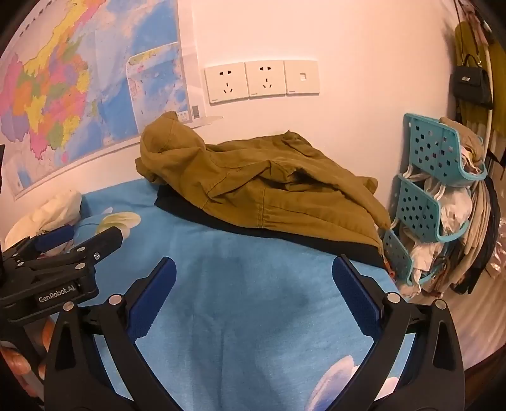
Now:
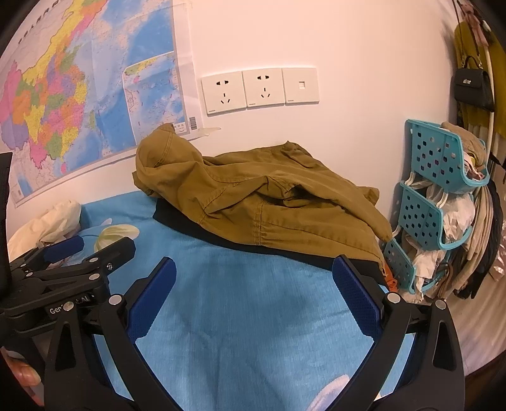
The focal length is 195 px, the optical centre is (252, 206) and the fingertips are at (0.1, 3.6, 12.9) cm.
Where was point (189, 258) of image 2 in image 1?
[192, 243]
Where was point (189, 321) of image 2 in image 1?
[193, 304]
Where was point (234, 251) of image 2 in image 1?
[236, 235]
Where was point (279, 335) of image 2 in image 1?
[284, 316]
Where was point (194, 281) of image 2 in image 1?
[198, 266]
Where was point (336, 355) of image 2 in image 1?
[339, 336]
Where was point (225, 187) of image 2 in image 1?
[228, 172]
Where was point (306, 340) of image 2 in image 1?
[310, 321]
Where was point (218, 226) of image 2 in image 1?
[221, 210]
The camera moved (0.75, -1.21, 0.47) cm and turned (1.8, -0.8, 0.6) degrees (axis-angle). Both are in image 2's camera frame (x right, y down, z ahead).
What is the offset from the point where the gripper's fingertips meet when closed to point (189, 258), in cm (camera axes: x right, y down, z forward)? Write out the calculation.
Match in image 1: (192, 243)
Lens distortion: small
Corrected for the turn = (192, 243) rotated by (-1.8, 0.8, -0.6) degrees = (195, 250)
Shift in y = 250 - 258 = -8 px, too small to triangulate
Estimated depth ≈ 25.9 cm
Right of the camera ≈ -8.9 cm
Down from the camera ≈ 7.4 cm
From the fingertips = (right, down, depth) - fingertips = (-8.9, 7.4, 25.9) - (0.1, 3.6, 12.9) = (-9.0, 3.8, 13.0) cm
Between the fingers? no
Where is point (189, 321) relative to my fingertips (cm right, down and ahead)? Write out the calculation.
Match in image 1: (193, 304)
Lens distortion: too large to triangulate
Estimated depth ≈ 16.7 cm
Right of the camera ≈ -6.4 cm
Down from the camera ≈ 11.8 cm
From the fingertips = (right, down, depth) - fingertips = (-6.4, 11.8, 16.7) - (0.1, 3.6, 12.9) = (-6.5, 8.2, 3.8) cm
Between the fingers? no
